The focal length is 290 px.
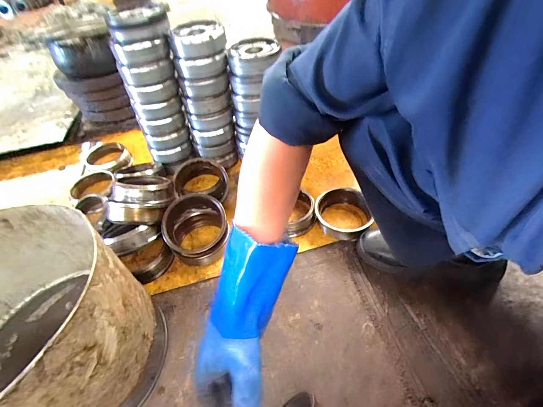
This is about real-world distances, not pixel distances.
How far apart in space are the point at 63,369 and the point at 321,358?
0.371m

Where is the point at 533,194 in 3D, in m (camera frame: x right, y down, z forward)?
(0.171, -0.006, 0.187)

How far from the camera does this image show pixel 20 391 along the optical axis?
0.249 meters

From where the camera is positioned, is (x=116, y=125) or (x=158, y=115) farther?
(x=116, y=125)

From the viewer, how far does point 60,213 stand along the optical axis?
1.339 feet

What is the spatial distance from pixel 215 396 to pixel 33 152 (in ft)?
3.575

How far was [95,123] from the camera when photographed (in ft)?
3.398

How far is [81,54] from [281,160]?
955 mm

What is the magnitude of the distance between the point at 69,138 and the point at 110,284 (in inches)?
36.80

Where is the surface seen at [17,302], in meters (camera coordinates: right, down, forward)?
(-0.424, 0.166, 0.480)

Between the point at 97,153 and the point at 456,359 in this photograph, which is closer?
the point at 456,359

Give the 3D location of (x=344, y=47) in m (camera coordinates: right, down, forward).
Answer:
(0.060, -0.128, 0.235)

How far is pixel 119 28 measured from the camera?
62.1 centimetres

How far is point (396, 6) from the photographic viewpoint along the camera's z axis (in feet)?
0.626

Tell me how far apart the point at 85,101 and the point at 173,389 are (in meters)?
0.950

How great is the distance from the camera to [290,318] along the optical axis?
54.1 cm

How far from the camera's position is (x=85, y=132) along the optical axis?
105.5 cm

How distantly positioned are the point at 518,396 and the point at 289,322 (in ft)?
1.178

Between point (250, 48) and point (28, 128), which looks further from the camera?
point (28, 128)

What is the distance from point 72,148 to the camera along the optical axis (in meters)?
0.989

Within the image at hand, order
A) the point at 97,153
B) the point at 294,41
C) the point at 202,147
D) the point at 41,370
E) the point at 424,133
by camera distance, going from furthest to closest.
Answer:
the point at 294,41, the point at 97,153, the point at 202,147, the point at 41,370, the point at 424,133

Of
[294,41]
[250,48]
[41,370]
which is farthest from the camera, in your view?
[294,41]

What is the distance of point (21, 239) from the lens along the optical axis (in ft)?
1.442
